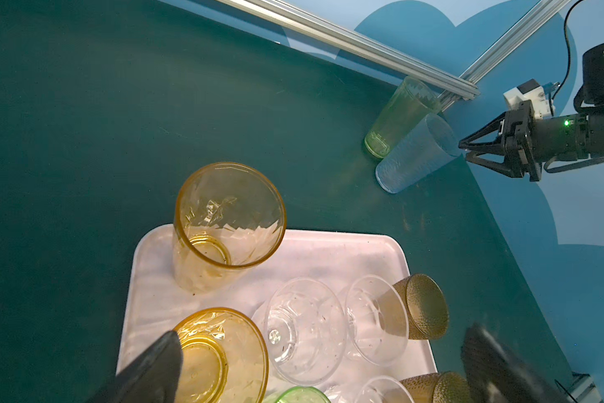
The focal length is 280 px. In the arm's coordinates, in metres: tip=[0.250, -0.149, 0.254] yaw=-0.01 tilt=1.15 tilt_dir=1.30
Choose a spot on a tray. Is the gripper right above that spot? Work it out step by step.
Tray: pixel (328, 256)
Going straight down, the gripper lands at: (192, 374)
Gap right in the image ≈ 0.149 m
Gap up in the image ≈ 0.131 m
Image right, in the arm's axes = (cos(yaw), sin(yaw)) = (cos(-0.01), sin(-0.01)) = (1.000, -0.010)
Image up, in the arm's axes = (-sin(yaw), cos(yaw)) = (0.010, 1.000)
Move = gap right × image right + gap up × image up = 0.149 × (1.000, -0.010) + 0.131 × (0.010, 1.000) = (0.150, 0.130) m
Goal = tip + move = (0.250, -0.149) + (0.150, 0.130) = (0.400, -0.019) m
Length of the move = √(0.150² + 0.130²) = 0.198 m
Lined up (within 0.02 m)? 0.198 ≥ 0.02, so no
